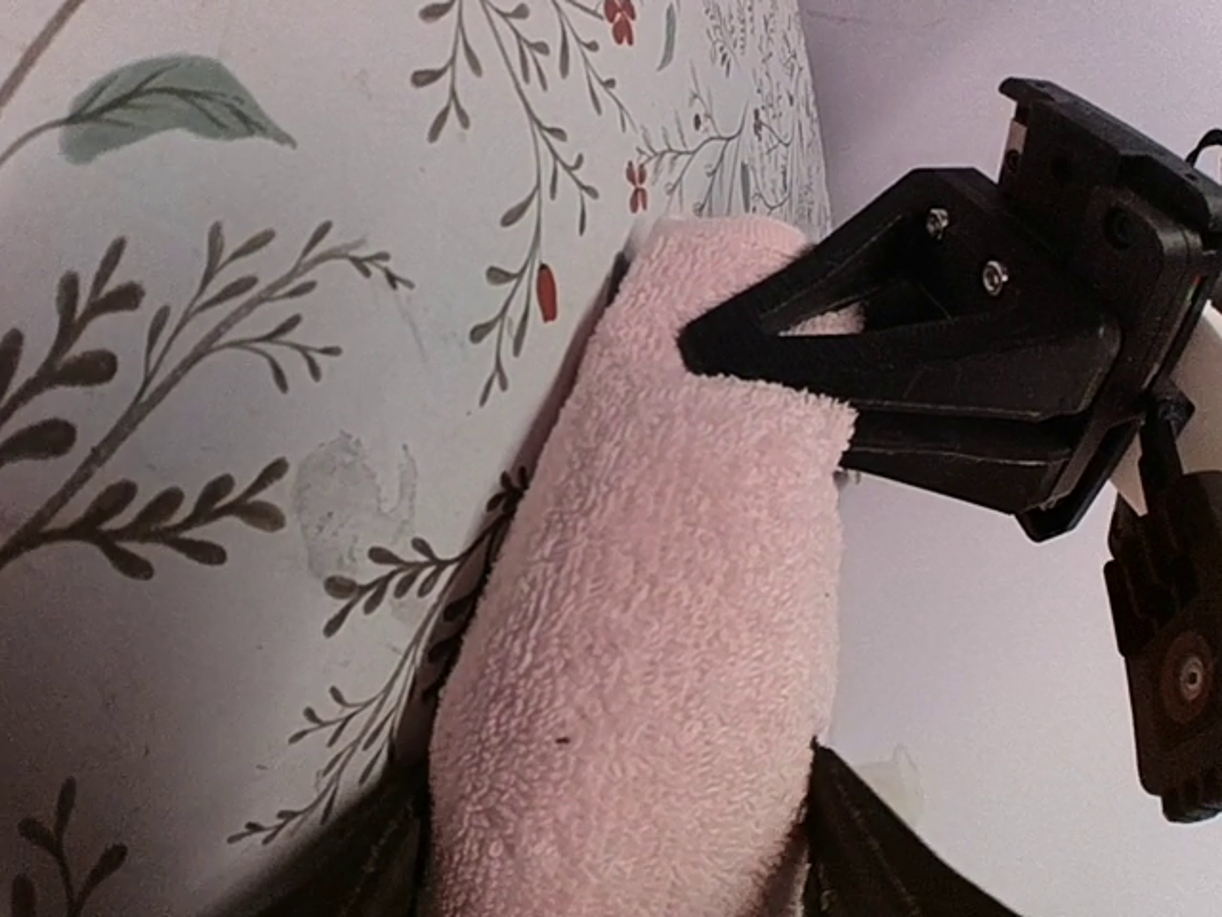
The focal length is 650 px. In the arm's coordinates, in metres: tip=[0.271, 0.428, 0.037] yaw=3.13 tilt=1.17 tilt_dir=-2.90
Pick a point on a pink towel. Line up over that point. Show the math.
Pink towel: at (638, 696)
Going straight down, the gripper lands at: (461, 739)
Offset right in the image ≈ -0.005 m (measured in the arm's xy plane; from this camera angle, the point appears right of the landing spot)
Offset up in the image ≈ 0.021 m
Image right, in the arm's axes = (cos(yaw), sin(yaw)) = (cos(3.13), sin(3.13)) = (-1.000, 0.012)
Image up, in the arm's axes = (-sin(yaw), cos(yaw)) = (-0.012, -1.000)
Move = offset right × image right + offset up × image up = -0.005 × (-1.000, 0.012) + 0.021 × (-0.012, -1.000) = (0.005, -0.021) m
New position = tip + move = (0.271, 0.428) + (0.005, -0.021) = (0.276, 0.407) m
Length of the move = √(0.005² + (-0.021)²) = 0.022 m
Lined up before the move (within 0.02 m)? 0.022 ≥ 0.02, so no
